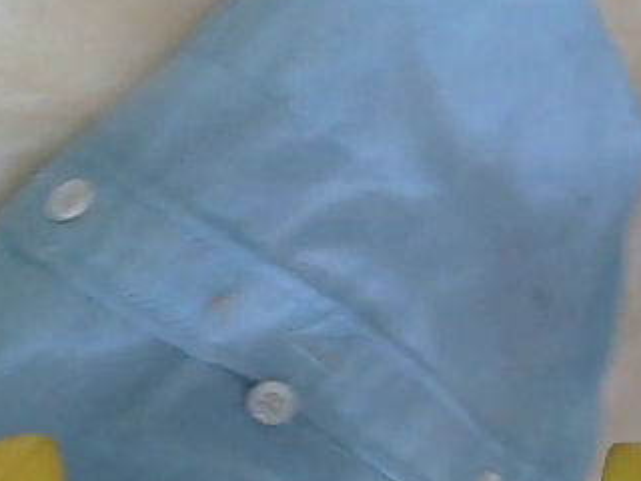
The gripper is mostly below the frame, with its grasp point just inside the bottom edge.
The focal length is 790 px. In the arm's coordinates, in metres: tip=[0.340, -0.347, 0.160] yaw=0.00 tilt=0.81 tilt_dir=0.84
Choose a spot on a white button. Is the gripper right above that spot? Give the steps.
White button: at (271, 403)
Spot straight below the gripper: (75, 385)
Error right in the picture ≈ 0.045 m
Error up in the picture ≈ -0.006 m
Picture right, in the arm's axes = (cos(yaw), sin(yaw)) = (cos(0.00), sin(0.00)) = (1.000, 0.000)
Picture up, in the arm's axes = (-sin(yaw), cos(yaw)) = (0.000, 1.000)
Move = error right · picture right + error up · picture up = 0.045 · (1.000, 0.000) + (-0.006) · (0.000, 1.000) = (0.045, -0.006) m
Target = tip + move = (0.340, -0.347) + (0.045, -0.006) = (0.385, -0.353) m
Distance to move = √(0.045² + (-0.006)²) = 0.045 m
Lined up (within 0.02 m)? 0.045 ≥ 0.02, so no
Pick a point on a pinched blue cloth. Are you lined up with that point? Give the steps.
Pinched blue cloth: at (297, 305)
Spot straight below the gripper: (75, 385)
Error right in the picture ≈ 0.050 m
Error up in the picture ≈ 0.018 m
Picture right, in the arm's axes = (cos(yaw), sin(yaw)) = (cos(0.00), sin(0.00)) = (1.000, 0.000)
Picture up, in the arm's axes = (-sin(yaw), cos(yaw)) = (0.000, 1.000)
Move = error right · picture right + error up · picture up = 0.050 · (1.000, 0.000) + 0.018 · (0.000, 1.000) = (0.050, 0.018) m
Target = tip + move = (0.340, -0.347) + (0.050, 0.018) = (0.390, -0.329) m
Distance to move = √(0.050² + 0.018²) = 0.053 m
Lined up (within 0.02 m)? 0.053 ≥ 0.02, so no
